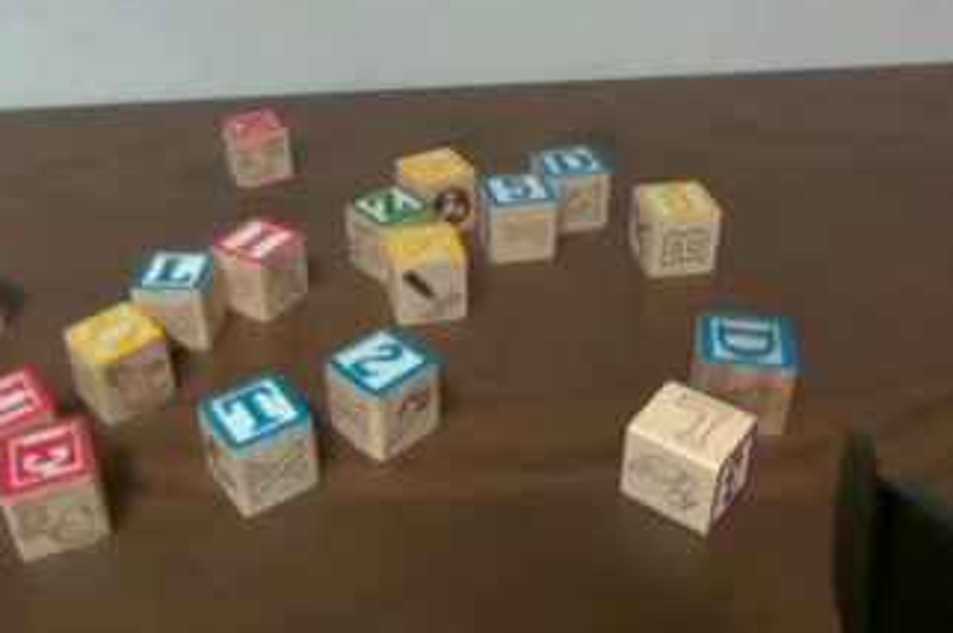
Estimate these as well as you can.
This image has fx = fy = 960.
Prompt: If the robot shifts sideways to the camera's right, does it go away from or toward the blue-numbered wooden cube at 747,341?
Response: Toward.

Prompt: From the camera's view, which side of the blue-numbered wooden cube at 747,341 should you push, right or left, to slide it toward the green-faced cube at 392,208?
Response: Right.

